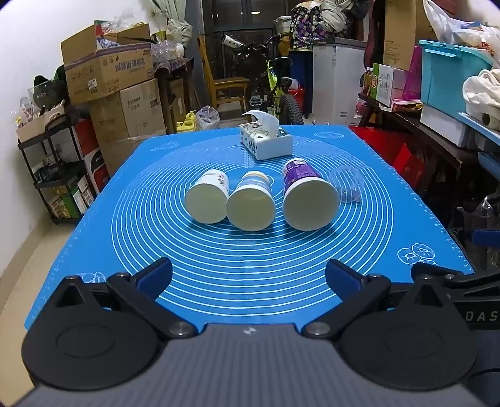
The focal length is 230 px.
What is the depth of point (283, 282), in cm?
26.6
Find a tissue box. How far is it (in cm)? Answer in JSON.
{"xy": [264, 146], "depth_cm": 50.2}
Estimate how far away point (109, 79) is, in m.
0.805
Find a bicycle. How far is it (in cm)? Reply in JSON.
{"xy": [252, 59], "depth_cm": 144.2}
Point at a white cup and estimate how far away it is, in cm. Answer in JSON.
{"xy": [205, 199], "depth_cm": 33.6}
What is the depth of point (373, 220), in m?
0.340
